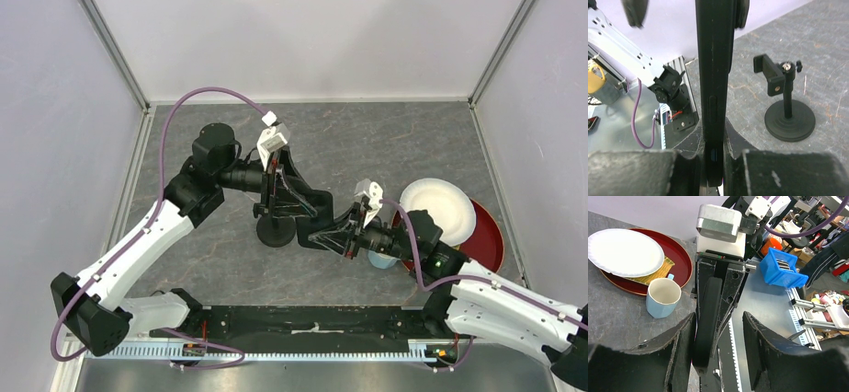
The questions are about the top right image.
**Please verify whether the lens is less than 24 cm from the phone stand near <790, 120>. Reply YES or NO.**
NO.

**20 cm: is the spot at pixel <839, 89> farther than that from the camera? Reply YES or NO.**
YES.

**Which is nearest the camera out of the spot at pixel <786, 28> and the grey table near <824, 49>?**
The grey table near <824, 49>.

